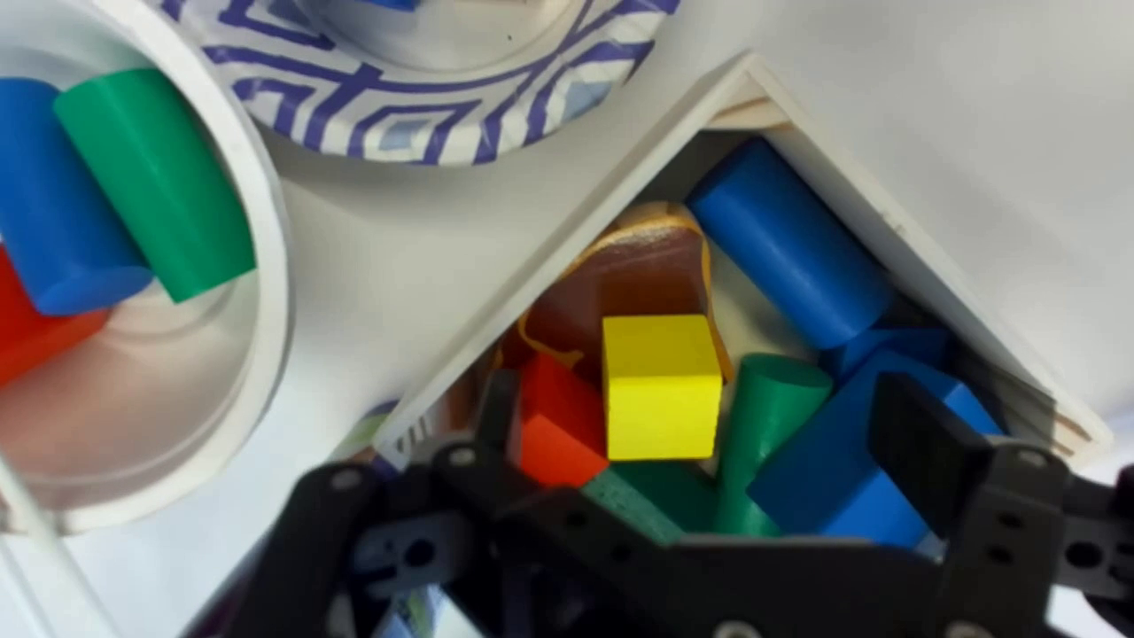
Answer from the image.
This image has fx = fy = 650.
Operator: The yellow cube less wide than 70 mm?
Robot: Yes.
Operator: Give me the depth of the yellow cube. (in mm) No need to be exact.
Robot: Close to 170 mm.
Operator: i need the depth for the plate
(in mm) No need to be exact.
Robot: Looks like 172 mm.
